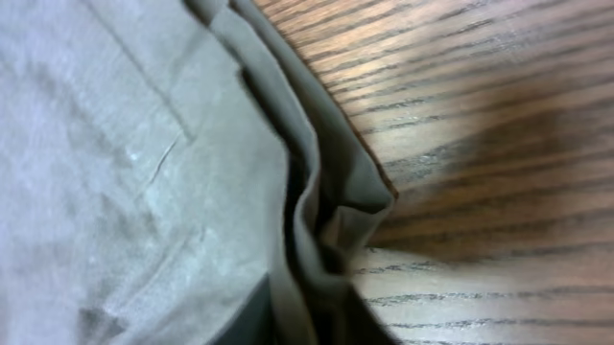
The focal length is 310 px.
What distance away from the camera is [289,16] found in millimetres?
103

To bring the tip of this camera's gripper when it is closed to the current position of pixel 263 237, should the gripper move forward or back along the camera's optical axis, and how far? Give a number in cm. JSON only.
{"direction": "forward", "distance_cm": 2.6}

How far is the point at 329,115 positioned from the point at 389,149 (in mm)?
22

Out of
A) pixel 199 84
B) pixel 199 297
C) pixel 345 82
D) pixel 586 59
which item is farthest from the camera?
pixel 199 297

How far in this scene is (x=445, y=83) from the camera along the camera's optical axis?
8.8 centimetres

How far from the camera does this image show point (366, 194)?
0.337 feet

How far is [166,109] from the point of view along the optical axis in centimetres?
13.2

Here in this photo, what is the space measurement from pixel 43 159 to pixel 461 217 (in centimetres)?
21.5

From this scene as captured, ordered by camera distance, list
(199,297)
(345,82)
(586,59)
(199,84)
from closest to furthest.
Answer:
1. (586,59)
2. (345,82)
3. (199,84)
4. (199,297)

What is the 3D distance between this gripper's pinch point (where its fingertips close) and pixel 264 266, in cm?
3.3

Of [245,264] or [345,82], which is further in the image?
[245,264]

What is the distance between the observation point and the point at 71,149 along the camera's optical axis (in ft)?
0.537

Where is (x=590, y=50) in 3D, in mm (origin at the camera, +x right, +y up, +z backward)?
(68, 29, -73)

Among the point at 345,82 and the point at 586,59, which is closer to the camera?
the point at 586,59

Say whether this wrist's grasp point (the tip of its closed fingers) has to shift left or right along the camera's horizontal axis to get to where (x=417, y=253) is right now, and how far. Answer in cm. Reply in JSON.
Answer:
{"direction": "right", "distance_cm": 3.7}

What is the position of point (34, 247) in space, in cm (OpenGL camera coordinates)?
(-17.5, -5.0, -20.0)

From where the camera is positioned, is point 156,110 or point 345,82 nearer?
point 345,82

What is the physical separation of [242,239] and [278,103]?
0.057 metres

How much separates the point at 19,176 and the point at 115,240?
0.091 m

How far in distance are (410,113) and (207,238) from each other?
0.317 feet

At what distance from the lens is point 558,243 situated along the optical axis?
0.084m

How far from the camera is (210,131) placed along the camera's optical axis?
124 mm

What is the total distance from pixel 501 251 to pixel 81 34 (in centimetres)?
19.2

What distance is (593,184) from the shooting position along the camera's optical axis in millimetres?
78

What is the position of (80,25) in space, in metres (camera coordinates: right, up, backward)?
(-0.104, 0.068, -0.143)

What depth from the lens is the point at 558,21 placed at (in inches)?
2.95

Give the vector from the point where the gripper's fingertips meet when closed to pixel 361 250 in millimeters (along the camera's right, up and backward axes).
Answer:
(20, 7, -14)
